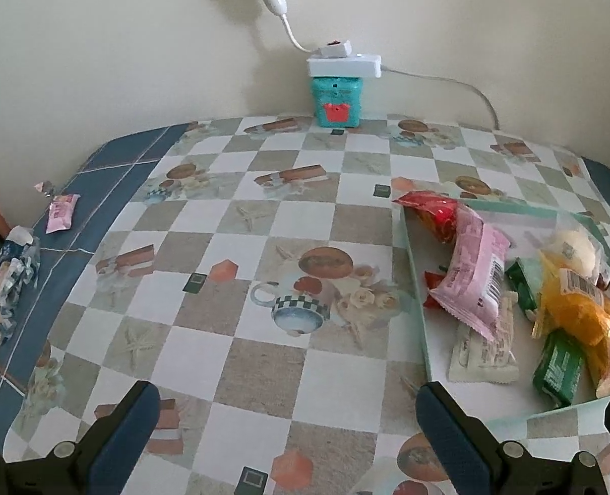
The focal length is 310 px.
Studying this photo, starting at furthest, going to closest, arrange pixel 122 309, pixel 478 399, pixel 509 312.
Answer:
pixel 122 309 > pixel 509 312 > pixel 478 399

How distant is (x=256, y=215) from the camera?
361 millimetres

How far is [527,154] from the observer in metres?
0.429

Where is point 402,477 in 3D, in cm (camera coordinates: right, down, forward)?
(7.2, 15.7, 16.5)

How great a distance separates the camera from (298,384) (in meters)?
0.223

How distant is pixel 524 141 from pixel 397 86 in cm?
25.5

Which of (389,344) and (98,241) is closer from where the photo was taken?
(389,344)

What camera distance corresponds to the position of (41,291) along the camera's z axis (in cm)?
32.2

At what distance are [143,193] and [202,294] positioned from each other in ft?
0.806

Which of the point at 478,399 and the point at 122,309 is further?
the point at 122,309

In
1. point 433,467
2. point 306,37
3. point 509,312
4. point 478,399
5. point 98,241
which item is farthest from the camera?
point 306,37

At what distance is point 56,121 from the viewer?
0.593 meters

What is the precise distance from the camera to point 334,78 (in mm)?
445

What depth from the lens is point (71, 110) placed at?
570 millimetres

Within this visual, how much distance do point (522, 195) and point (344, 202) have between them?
0.263m

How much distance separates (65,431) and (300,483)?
23.4 centimetres

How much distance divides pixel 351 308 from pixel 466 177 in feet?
0.882

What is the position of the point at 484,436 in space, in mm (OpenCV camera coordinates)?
(52, 50, 64)

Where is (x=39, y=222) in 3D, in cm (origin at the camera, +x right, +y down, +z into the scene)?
(-53.0, -7.8, 45.5)

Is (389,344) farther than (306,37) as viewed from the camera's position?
No

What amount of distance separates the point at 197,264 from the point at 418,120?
1.452 ft

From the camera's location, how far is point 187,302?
0.286 metres

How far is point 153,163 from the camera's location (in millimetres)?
497
